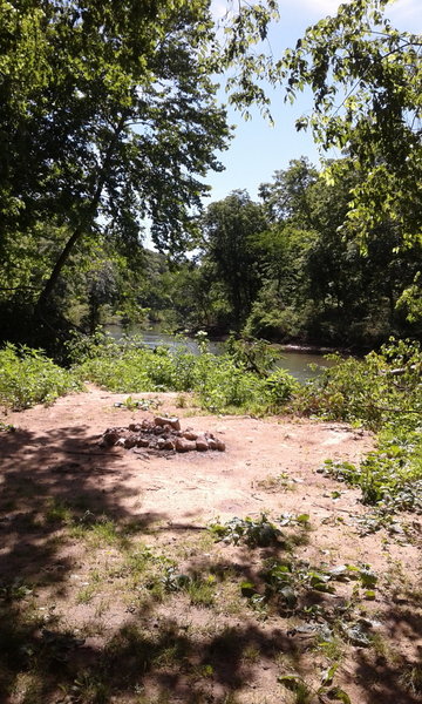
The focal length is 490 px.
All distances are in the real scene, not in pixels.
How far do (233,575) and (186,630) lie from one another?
0.69 meters

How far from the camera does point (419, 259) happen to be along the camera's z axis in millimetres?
29750

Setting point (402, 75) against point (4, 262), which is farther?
point (4, 262)

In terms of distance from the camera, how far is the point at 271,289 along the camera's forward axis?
153 feet

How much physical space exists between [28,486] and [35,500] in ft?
1.30

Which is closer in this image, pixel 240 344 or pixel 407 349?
pixel 407 349

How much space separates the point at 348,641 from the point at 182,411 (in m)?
6.45

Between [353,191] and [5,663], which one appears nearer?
[5,663]

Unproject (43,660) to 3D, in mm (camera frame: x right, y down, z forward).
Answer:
(-839, 1545, 2447)

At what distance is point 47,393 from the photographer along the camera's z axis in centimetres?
894

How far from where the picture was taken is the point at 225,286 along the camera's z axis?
54500 millimetres

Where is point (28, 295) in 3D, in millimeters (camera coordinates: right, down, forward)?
(-5826, -1817, 15578)

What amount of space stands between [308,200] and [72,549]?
4486 centimetres

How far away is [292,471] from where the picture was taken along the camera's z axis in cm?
590

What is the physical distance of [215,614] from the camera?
2.97 m

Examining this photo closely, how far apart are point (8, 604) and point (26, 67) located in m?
7.50

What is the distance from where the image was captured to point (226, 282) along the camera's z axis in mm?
54156

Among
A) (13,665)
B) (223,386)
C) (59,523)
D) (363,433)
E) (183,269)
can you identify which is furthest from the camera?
(183,269)

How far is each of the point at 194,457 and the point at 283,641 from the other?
3.51m

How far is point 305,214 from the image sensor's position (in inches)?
1785

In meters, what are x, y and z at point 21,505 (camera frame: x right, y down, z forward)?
(-1.71, 1.38, 4.40)

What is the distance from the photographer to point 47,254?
1702cm

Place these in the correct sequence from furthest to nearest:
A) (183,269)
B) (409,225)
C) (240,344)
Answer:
1. (183,269)
2. (240,344)
3. (409,225)
